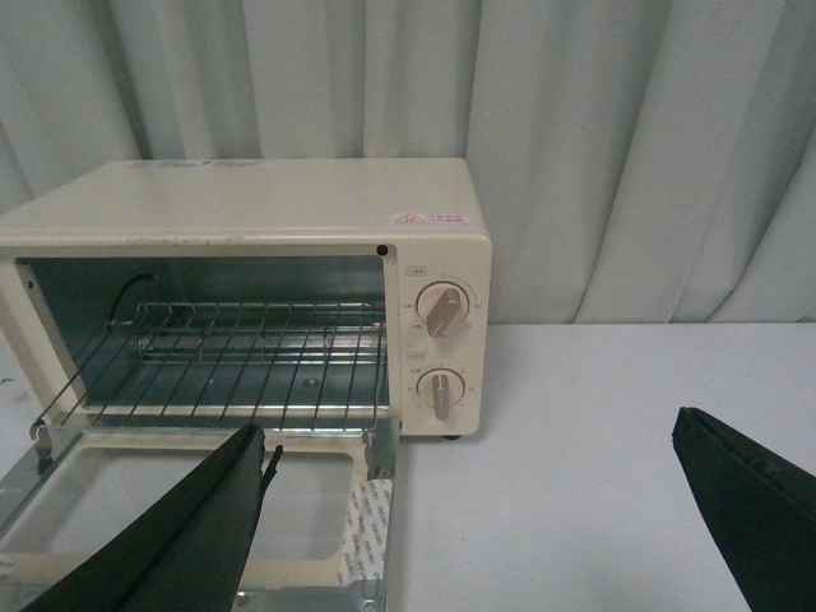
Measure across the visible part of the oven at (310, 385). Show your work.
True size: about 34.4 cm
Edge pixels: (31, 385), (480, 385)
Size in the image = 480 - 31 = 449 px
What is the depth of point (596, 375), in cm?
52.4
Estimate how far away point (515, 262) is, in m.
0.564
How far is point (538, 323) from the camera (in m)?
0.613
